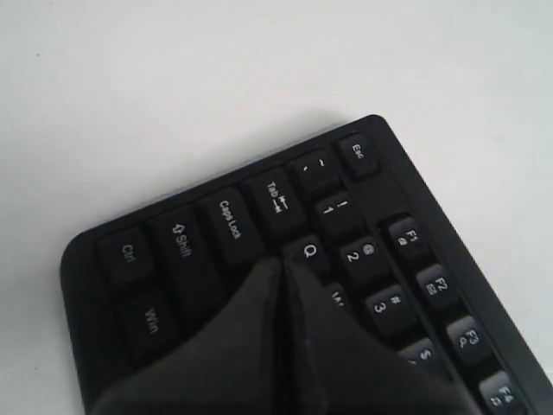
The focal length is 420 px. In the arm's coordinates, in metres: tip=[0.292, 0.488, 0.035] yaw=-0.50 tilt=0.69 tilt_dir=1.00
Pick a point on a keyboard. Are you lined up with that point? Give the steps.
Keyboard: at (340, 201)
Spot straight below the gripper: (270, 316)
Offset right in the image ≈ 0.025 m
Offset up in the image ≈ 0.041 m
Image right, in the arm's axes = (cos(yaw), sin(yaw)) = (cos(-0.50), sin(-0.50)) = (0.878, -0.479)
Image up, in the arm's axes = (-sin(yaw), cos(yaw)) = (0.479, 0.878)
Move = offset right · image right + offset up · image up = 0.025 · (0.878, -0.479) + 0.041 · (0.479, 0.878) = (0.042, 0.024) m
Target = tip + move = (0.292, 0.488) + (0.042, 0.024) = (0.334, 0.512) m
Length of the move = √(0.042² + 0.024²) = 0.048 m
Lined up (within 0.02 m)? 0.048 ≥ 0.02, so no
